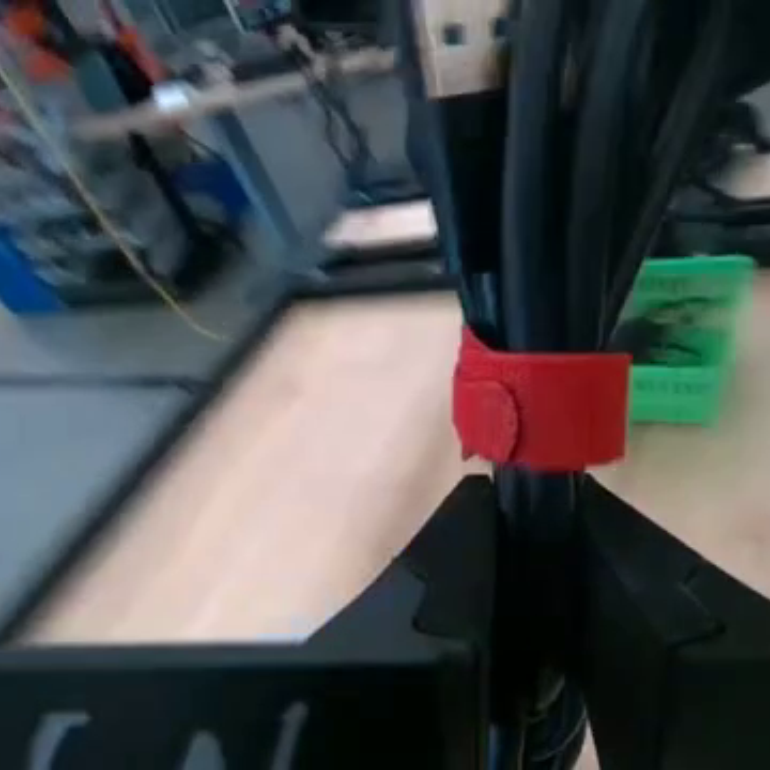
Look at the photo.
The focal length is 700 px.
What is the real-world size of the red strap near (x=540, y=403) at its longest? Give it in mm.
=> I make the red strap near (x=540, y=403) about 21 millimetres.
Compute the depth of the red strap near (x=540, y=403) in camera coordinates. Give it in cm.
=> It's about 8 centimetres away.
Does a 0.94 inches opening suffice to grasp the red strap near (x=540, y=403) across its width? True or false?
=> true
